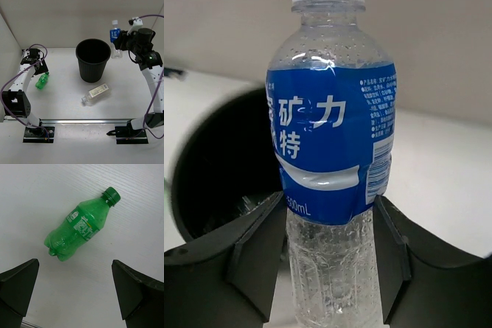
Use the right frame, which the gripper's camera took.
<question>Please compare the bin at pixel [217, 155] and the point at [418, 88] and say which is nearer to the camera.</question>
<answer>The bin at pixel [217, 155].</answer>
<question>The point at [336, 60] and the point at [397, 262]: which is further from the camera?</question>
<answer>The point at [336, 60].</answer>
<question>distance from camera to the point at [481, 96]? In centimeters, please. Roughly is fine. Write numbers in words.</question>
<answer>Fifty-four centimetres.</answer>
